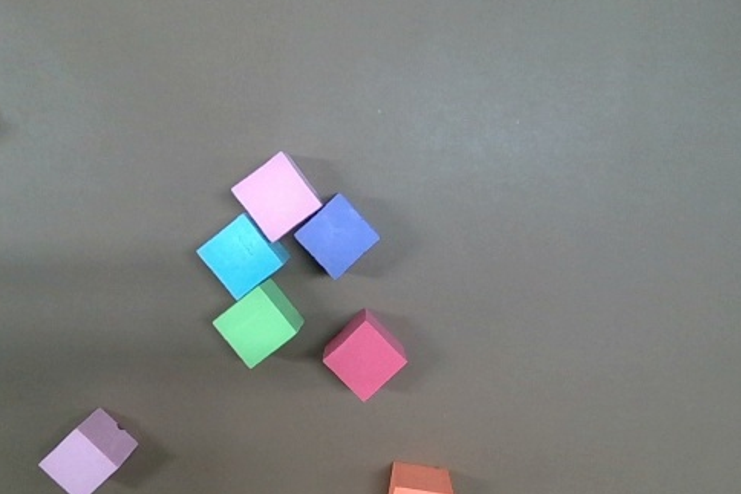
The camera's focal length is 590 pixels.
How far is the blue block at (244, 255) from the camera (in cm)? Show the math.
True size ≈ 6.0 cm
Edges: (223, 230), (264, 279)
Apparent size = √((264 - 223)² + (279 - 230)²) = 64 px
Depth = focal length · true size / apparent size = 590 · 6.0 / 64 = 55.3 cm
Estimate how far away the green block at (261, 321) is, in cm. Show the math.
True size ≈ 7.1 cm
Edges: (231, 345), (288, 301)
Apparent size = √((288 - 231)² + (345 - 301)²) = 72 px
Depth = focal length · true size / apparent size = 590 · 7.1 / 72 = 58.2 cm
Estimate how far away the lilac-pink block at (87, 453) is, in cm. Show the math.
True size ≈ 5.8 cm
Edges: (69, 435), (109, 475)
Apparent size = √((109 - 69)² + (475 - 435)²) = 57 px
Depth = focal length · true size / apparent size = 590 · 5.8 / 57 = 60.0 cm
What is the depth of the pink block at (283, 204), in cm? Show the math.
True size ≈ 6.1 cm
Edges: (257, 170), (298, 224)
Apparent size = √((298 - 257)² + (224 - 170)²) = 68 px
Depth = focal length · true size / apparent size = 590 · 6.1 / 68 = 52.9 cm
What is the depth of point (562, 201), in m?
0.601
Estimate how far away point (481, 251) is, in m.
0.613
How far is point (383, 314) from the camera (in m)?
0.629
